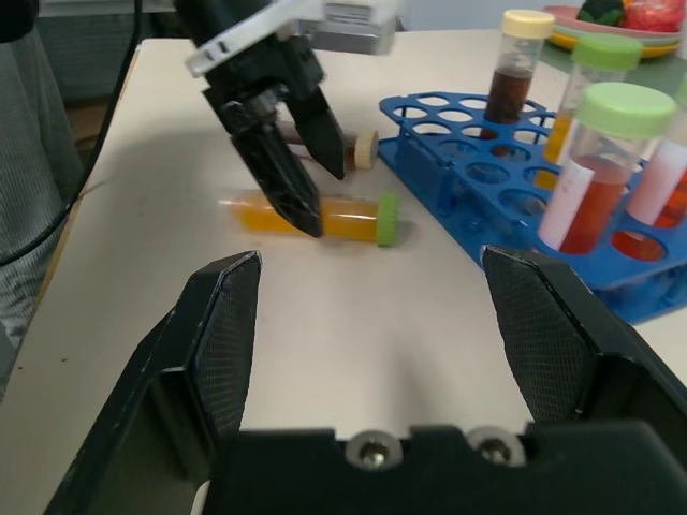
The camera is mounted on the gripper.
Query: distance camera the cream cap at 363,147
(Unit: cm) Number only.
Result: 32.6
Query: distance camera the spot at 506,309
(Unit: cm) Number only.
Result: 9.2
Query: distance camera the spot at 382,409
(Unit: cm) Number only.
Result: 18.0
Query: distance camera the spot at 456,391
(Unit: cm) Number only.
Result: 18.7
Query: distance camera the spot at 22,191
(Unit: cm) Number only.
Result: 60.3
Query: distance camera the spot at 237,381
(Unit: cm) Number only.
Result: 8.0
